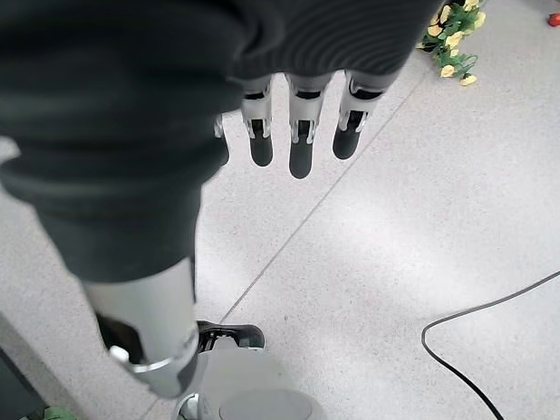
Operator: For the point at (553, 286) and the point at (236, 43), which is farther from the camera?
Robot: the point at (553, 286)
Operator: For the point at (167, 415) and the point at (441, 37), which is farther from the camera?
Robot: the point at (441, 37)
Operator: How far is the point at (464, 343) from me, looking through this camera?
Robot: about 0.523 m
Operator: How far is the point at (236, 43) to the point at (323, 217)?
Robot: about 0.545 m
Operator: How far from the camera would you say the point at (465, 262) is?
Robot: about 0.568 m
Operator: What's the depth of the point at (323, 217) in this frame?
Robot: about 0.591 m
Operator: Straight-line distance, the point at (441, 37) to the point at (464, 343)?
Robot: about 0.615 m
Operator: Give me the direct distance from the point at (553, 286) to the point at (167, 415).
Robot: about 0.740 m
